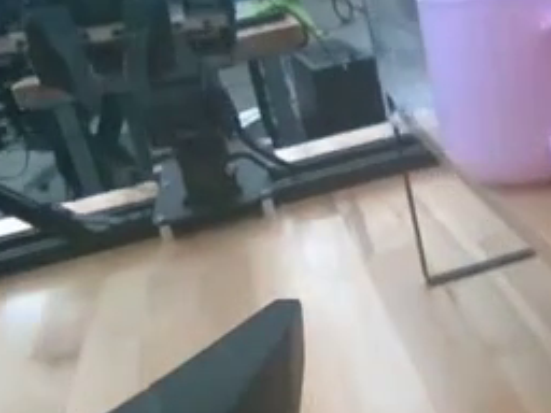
Prompt: Report the depth value at the spot at (468,399).
Response: ~39.8 centimeters

Prompt: In this picture, how far from the camera is the spot at (444,198)?
Response: ~66.6 centimeters

Prompt: What's the depth of the spot at (65,5) in this frame?
Response: ~49.5 centimeters

Prompt: What's the depth of the spot at (44,207) in this frame?
Response: ~77.7 centimeters

Prompt: From where this photo was taken, how far away is the spot at (534,302)?
Response: ~46.8 centimeters

Prompt: distance camera the spot at (377,250)
Response: ~60.5 centimeters

